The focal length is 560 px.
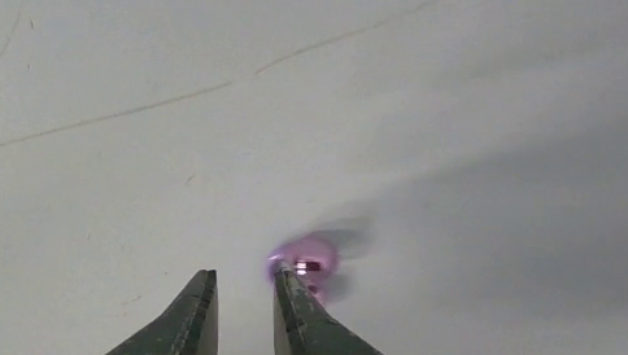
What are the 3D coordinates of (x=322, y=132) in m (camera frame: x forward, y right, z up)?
(0.194, 0.002, 0.015)

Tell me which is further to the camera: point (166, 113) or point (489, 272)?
point (489, 272)

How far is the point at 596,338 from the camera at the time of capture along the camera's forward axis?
0.792 feet

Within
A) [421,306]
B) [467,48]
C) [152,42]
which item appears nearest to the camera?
[152,42]

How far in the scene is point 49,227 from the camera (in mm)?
185

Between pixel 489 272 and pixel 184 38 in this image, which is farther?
pixel 489 272

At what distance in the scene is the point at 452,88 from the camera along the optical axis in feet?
0.650

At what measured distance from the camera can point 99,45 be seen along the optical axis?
0.172m

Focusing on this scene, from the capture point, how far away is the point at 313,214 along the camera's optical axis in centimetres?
20.2

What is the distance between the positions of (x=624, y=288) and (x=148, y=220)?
19.0 centimetres

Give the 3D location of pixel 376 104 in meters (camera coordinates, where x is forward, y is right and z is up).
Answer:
(0.195, 0.020, 0.024)

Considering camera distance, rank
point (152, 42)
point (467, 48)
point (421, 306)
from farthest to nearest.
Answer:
point (421, 306), point (467, 48), point (152, 42)

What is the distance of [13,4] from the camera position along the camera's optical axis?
164 millimetres

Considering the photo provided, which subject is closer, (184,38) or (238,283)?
(184,38)

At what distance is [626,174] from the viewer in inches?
8.69

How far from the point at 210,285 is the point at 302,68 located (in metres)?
0.088

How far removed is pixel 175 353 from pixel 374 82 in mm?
129

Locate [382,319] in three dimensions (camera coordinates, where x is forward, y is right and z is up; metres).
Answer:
(0.220, 0.026, -0.056)

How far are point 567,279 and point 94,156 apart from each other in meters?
0.186

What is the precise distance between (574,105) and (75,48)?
170 mm

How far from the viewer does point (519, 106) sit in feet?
0.672

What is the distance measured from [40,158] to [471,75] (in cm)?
14.7

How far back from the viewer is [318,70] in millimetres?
188
